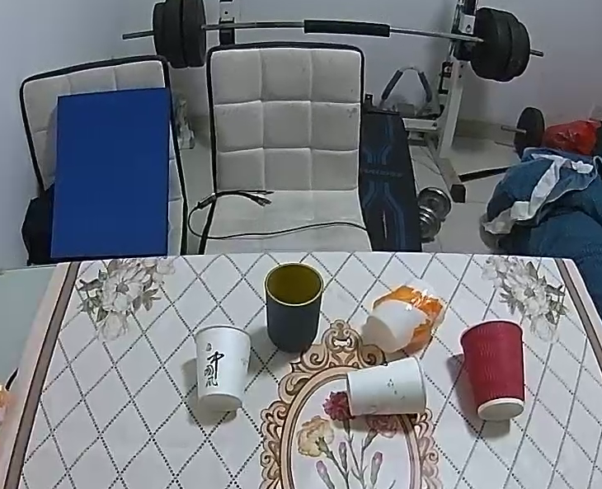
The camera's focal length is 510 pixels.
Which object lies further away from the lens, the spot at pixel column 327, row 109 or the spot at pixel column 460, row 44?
The spot at pixel column 460, row 44
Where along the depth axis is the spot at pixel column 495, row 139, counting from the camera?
2.70 metres
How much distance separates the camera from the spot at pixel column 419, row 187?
2.25 metres
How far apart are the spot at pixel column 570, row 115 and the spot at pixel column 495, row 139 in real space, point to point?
0.50 metres
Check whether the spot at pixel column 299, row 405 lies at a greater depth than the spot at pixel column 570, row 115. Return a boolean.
False
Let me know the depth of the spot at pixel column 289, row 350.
0.67 metres
